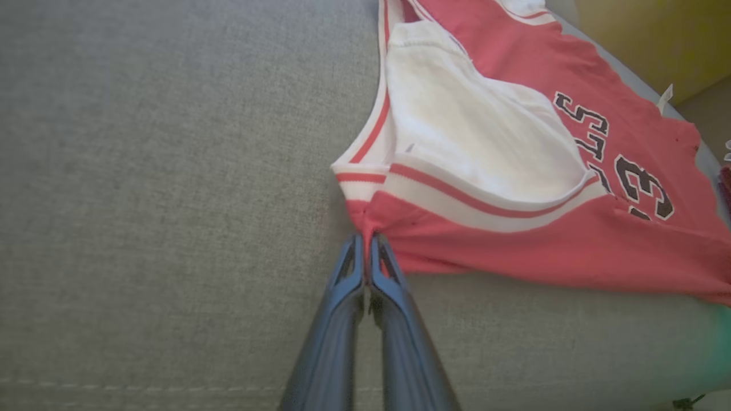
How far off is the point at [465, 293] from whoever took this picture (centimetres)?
Depth: 14.3 cm.
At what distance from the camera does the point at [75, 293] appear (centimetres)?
Estimated at 8.5 cm.
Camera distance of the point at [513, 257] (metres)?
The camera is 0.142 m from the point at [513, 257].
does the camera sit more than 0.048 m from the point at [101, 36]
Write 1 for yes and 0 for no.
1
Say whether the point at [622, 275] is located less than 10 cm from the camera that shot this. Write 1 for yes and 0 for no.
0
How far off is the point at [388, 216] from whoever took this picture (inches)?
4.0 in, roughly.
